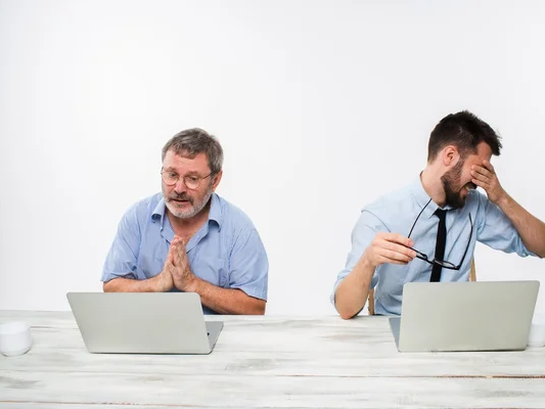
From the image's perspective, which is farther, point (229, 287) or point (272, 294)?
point (272, 294)

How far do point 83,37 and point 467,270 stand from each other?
1997mm

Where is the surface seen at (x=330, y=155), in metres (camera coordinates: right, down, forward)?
(0.27, -0.22, 2.64)

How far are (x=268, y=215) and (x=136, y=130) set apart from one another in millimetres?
739

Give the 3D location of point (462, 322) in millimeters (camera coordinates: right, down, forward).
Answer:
(480, 298, 1441)

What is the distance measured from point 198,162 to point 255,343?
98 cm

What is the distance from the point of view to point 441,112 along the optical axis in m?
2.56

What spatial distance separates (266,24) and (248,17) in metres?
0.09

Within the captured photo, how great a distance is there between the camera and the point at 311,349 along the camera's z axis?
1535 millimetres

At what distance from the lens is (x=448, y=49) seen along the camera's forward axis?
2.53 m

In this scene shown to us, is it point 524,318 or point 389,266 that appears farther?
point 389,266

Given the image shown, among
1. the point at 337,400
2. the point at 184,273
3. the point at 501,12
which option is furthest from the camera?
the point at 501,12

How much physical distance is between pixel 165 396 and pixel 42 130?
1.87 m

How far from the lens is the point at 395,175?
262 centimetres

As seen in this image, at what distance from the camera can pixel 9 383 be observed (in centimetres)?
138

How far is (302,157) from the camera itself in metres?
2.66

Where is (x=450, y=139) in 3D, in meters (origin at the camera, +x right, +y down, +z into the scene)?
(0.67, -0.25, 2.17)

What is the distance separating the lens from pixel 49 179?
2.80 metres

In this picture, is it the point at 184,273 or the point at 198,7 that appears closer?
the point at 184,273

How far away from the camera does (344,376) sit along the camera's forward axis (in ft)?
4.48

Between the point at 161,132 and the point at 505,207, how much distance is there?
1.55m

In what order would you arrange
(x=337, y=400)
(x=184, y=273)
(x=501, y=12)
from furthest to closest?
1. (x=501, y=12)
2. (x=184, y=273)
3. (x=337, y=400)

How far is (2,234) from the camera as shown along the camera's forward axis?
2886 millimetres
